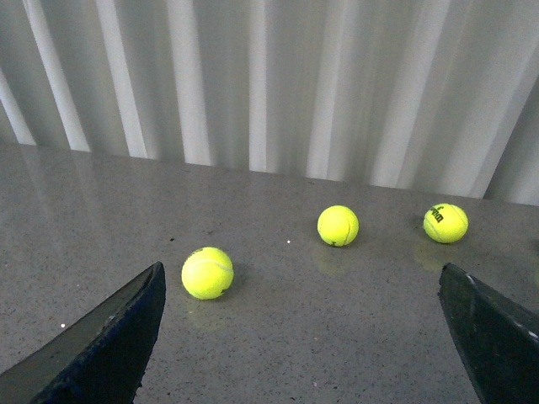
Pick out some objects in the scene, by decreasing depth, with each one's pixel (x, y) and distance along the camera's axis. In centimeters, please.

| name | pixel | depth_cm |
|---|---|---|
| yellow tennis ball | [444, 223] | 55.2 |
| yellow tennis ball | [338, 225] | 52.6 |
| yellow tennis ball | [208, 272] | 42.2 |

